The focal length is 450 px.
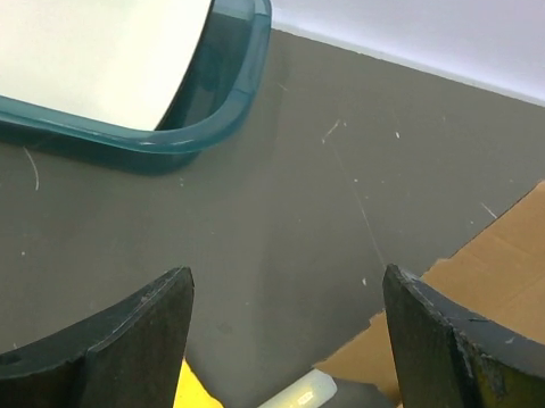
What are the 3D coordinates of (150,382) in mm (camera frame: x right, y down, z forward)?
(-29, 43, 106)

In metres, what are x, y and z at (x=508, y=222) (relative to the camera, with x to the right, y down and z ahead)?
(0.112, 0.009, 0.207)

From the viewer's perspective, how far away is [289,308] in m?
0.357

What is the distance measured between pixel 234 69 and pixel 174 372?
29.8 centimetres

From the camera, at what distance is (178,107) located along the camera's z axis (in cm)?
38.2

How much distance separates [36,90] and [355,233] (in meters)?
0.300

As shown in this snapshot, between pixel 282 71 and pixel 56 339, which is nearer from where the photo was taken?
pixel 56 339

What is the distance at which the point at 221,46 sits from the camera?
453mm

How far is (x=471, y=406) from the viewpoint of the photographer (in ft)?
0.247

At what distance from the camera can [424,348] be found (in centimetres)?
10.2

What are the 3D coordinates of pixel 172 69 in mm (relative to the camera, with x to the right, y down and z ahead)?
(-87, -117, 392)

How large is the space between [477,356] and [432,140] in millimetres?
459

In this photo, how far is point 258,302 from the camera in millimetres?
354

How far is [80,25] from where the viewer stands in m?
0.420

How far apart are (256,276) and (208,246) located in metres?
0.047

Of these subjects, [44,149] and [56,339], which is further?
[44,149]

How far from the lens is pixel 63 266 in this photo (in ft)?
1.095

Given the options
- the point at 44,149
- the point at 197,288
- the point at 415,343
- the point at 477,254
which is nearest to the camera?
the point at 415,343

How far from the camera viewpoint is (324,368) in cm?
31.7

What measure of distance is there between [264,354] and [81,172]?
0.214 metres

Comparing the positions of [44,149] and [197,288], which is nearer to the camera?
[197,288]

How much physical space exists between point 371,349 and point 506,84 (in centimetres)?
46.1

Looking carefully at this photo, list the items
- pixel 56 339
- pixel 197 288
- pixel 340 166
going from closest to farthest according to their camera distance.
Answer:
pixel 56 339 < pixel 197 288 < pixel 340 166
